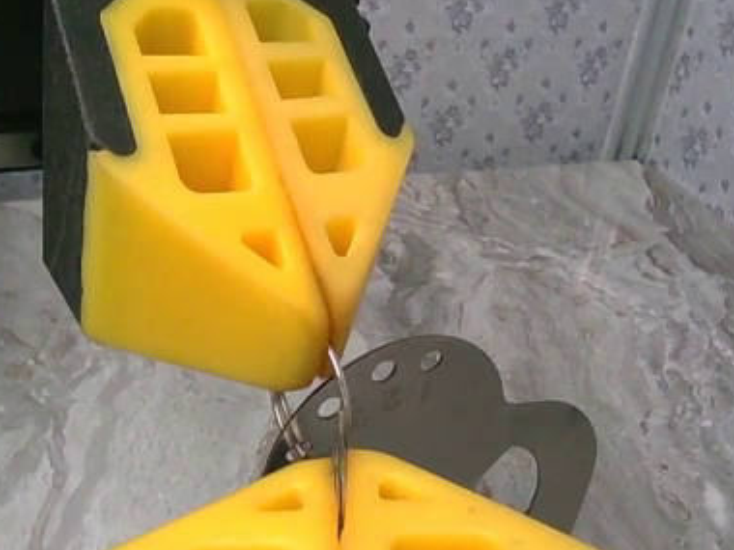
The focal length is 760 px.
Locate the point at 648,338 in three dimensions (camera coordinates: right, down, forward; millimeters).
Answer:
(215, 48, 593)

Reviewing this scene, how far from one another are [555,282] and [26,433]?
0.421 meters

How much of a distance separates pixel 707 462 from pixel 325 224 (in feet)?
1.515

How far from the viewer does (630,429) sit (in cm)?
50.9

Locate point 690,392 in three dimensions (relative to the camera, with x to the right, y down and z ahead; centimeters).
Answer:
(22.6, 8.2, 54.7)

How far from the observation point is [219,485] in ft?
1.435

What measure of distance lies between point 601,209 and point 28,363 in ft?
1.798

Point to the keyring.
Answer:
[333, 400]

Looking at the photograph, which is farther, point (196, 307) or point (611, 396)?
point (611, 396)

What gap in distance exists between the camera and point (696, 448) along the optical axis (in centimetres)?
50.0

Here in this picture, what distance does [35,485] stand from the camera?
1.385 ft

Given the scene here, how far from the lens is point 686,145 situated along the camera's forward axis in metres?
0.852

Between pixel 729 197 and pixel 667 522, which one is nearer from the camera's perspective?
pixel 667 522

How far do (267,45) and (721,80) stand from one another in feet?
2.620

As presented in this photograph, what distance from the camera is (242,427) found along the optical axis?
0.475 metres

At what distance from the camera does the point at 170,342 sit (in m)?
0.106

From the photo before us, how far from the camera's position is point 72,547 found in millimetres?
394
